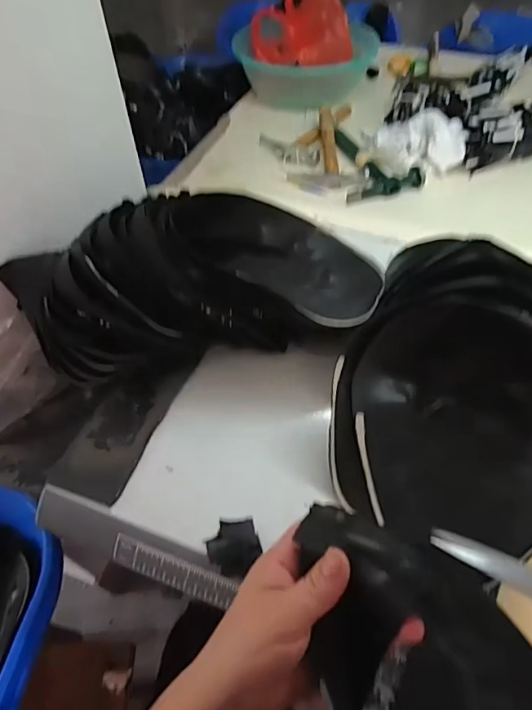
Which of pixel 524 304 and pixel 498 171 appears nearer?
pixel 524 304

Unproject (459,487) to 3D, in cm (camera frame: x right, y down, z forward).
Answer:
(16.3, 11.2, 38.5)

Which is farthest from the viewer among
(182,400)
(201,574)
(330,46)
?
(330,46)

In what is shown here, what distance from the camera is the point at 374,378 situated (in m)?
0.42

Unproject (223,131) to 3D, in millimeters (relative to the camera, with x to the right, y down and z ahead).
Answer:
(-84, -442, 933)

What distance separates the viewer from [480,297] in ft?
1.33

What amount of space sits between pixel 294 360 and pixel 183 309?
130mm

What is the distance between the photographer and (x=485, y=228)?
74.6 centimetres

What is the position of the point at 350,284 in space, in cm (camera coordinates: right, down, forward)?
(8.7, -7.1, 47.7)

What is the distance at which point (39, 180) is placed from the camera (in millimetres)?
723

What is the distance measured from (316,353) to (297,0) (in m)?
0.92

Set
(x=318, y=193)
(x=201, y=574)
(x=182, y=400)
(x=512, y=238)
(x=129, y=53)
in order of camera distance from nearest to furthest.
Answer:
(x=201, y=574), (x=182, y=400), (x=512, y=238), (x=318, y=193), (x=129, y=53)

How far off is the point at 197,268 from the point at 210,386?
0.13 meters

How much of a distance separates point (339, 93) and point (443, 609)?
958 mm

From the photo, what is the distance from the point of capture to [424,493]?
0.39 meters

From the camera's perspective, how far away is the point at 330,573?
256 millimetres

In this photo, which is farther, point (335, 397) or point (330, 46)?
point (330, 46)

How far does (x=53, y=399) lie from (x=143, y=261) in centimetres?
21.7

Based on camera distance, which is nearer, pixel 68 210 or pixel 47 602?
pixel 47 602

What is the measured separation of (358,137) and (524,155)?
29.8 cm

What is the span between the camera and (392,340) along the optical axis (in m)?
0.42

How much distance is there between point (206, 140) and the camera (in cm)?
92.2

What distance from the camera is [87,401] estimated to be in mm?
485
